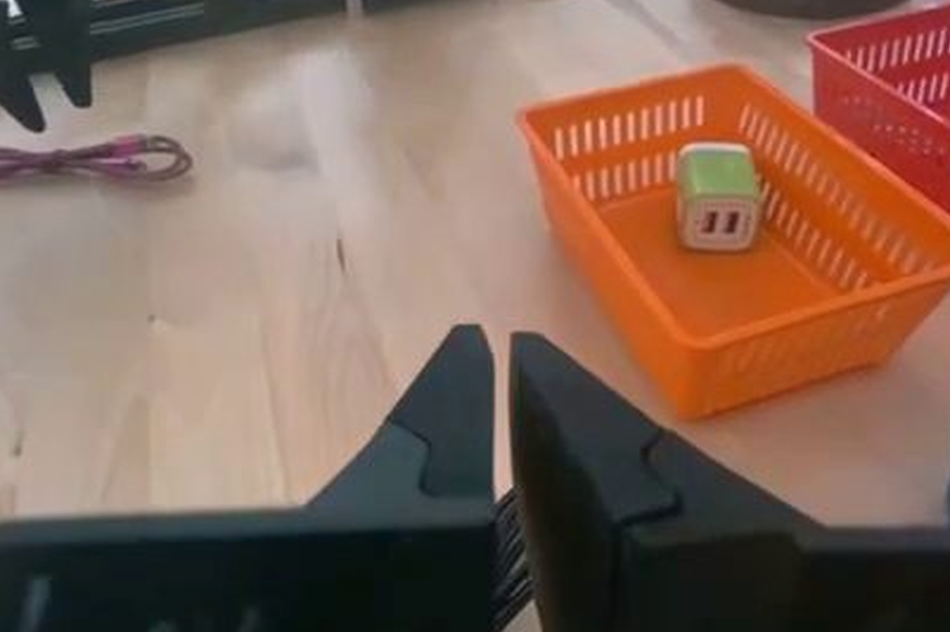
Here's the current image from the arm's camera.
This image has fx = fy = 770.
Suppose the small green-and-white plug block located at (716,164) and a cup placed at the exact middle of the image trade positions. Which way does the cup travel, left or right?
right
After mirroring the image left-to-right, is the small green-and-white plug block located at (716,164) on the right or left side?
left
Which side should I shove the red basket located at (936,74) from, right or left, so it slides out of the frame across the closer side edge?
left
